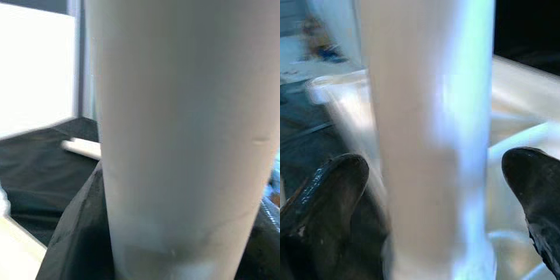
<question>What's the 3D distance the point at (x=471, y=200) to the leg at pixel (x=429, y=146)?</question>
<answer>Roughly 30 mm.</answer>
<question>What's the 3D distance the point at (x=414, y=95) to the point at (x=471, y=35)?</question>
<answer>Roughly 26 mm.</answer>
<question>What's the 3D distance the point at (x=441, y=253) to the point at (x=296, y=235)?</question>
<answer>Roughly 62 mm.</answer>
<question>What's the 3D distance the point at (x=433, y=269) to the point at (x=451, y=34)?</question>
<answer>Roughly 93 mm.</answer>
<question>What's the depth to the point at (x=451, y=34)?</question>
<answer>Roughly 73 mm.</answer>
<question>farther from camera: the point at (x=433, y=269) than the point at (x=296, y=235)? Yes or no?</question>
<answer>Yes.</answer>
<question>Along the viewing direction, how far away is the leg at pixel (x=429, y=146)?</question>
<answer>Roughly 86 mm.</answer>
